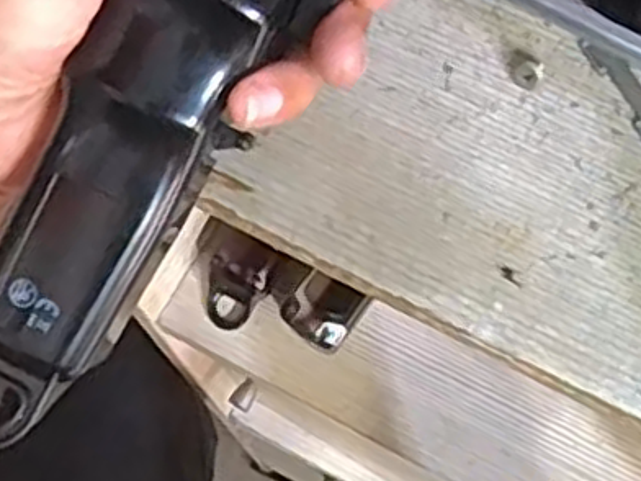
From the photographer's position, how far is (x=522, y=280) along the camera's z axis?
26.3cm

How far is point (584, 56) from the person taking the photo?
28.4cm

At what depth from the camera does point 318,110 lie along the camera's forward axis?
11.18 inches

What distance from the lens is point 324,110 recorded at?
28.4 cm

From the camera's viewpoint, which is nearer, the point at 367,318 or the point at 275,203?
the point at 275,203

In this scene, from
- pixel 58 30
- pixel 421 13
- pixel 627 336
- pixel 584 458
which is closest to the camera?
pixel 58 30

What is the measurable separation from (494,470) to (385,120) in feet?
0.94

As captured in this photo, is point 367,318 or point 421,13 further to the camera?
point 367,318

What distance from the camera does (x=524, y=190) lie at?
0.892 ft

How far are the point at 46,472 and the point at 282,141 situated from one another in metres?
0.44

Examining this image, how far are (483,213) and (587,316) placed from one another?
0.128ft

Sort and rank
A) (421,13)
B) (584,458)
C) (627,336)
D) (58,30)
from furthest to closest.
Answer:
(584,458) → (421,13) → (627,336) → (58,30)

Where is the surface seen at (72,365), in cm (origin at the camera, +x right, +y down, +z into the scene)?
(-6.1, 3.1, 25.2)

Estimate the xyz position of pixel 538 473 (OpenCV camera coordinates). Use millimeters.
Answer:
(111, 119, 512)

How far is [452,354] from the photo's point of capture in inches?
21.07

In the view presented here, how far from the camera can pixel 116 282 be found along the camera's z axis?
250mm

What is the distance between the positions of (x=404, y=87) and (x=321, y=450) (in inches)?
22.37

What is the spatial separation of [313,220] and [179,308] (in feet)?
0.96

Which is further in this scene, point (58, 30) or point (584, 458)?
point (584, 458)

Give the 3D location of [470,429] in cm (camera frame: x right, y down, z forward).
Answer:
(7.8, 9.8, 52.3)

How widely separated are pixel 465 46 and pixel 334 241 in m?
0.07

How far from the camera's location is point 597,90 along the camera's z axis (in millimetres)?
279

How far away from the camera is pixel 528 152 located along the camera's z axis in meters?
0.28
